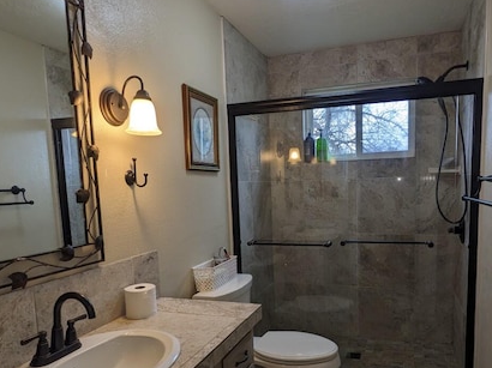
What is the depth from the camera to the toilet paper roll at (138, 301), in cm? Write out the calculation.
Edges: (140, 283), (140, 319)
Actual size across the line of sight ≈ 14.6 cm
Size in pixels = 319 - 283 = 36 px
Focal length ≈ 370 px
Distance from the camera = focal length * actual size / size in pixels = 370 * 14.6 / 36 = 150.1 cm
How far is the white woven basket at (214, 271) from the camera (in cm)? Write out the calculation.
Edges: (192, 278), (237, 268)
Actual size across the line of sight ≈ 25.8 cm
Size in pixels = sqrt((237 - 192)^2 + (278 - 268)^2) = 46 px
Distance from the camera = focal length * actual size / size in pixels = 370 * 25.8 / 46 = 207.5 cm
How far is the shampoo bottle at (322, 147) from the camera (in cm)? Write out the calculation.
Edges: (321, 128), (321, 162)
Actual size across the line of sight ≈ 26.9 cm
Size in pixels = 162 - 128 = 34 px
Distance from the camera = focal length * actual size / size in pixels = 370 * 26.9 / 34 = 292.7 cm
